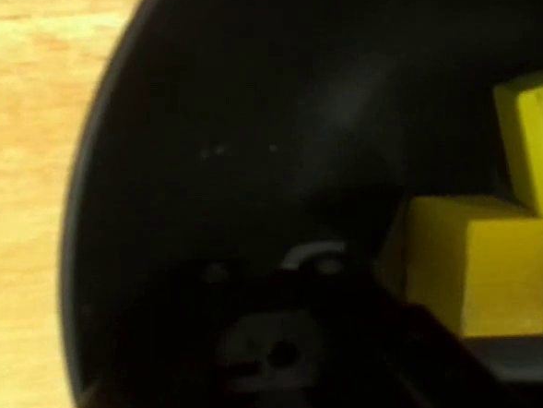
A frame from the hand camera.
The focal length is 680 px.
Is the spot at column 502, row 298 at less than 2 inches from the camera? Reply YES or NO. NO.
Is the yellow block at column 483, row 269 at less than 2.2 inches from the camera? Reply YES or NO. NO.
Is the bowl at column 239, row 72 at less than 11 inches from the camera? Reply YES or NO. YES.
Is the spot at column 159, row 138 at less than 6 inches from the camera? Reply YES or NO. YES.
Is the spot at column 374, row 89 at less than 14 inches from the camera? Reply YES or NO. YES.
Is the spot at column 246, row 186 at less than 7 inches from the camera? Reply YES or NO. YES.
